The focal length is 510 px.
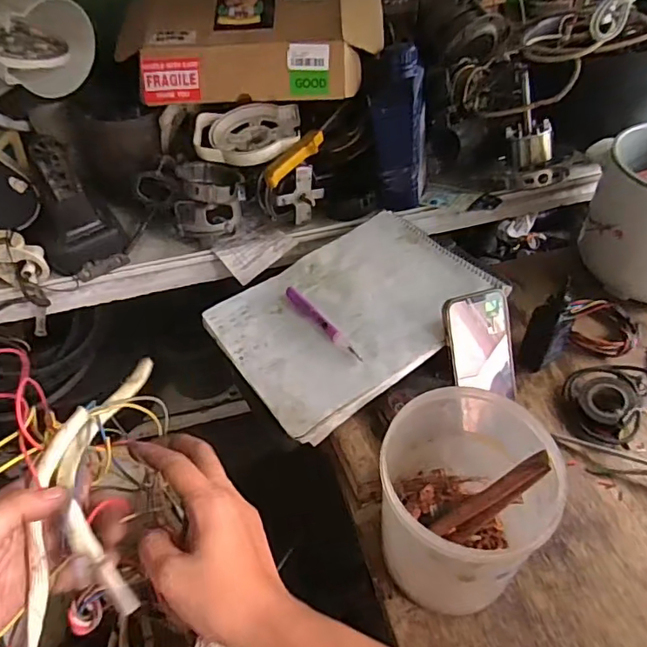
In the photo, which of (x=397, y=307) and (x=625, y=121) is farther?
(x=625, y=121)

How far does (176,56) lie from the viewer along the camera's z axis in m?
0.653

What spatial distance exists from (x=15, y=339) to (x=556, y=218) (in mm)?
1038

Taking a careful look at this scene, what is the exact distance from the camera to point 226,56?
2.134ft

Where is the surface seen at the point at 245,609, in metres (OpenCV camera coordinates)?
(-0.045, 0.166, 0.296)

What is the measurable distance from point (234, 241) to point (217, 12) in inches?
11.78

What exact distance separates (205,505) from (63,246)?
48.7 centimetres

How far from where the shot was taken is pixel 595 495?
0.542 metres

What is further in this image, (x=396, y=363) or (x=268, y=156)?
(x=268, y=156)

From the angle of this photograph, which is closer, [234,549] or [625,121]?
[234,549]

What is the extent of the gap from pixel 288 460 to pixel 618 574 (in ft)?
1.997

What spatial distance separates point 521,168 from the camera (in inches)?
29.93

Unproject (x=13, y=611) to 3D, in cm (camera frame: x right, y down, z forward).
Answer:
(-19.5, 18.1, 32.0)

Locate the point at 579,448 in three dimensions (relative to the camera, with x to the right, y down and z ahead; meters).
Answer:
(0.295, 0.144, 0.586)

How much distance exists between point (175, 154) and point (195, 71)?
14.7 centimetres

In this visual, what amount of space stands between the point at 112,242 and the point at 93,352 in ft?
0.705

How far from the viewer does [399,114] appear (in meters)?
0.678

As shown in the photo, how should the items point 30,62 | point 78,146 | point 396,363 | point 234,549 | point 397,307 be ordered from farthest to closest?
point 78,146 > point 30,62 > point 397,307 > point 396,363 > point 234,549

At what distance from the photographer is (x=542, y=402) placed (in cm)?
62.7

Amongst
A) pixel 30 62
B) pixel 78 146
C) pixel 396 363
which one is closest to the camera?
pixel 396 363

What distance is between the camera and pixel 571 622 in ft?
1.516

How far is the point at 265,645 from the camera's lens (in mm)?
286

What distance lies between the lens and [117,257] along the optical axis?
70.5cm
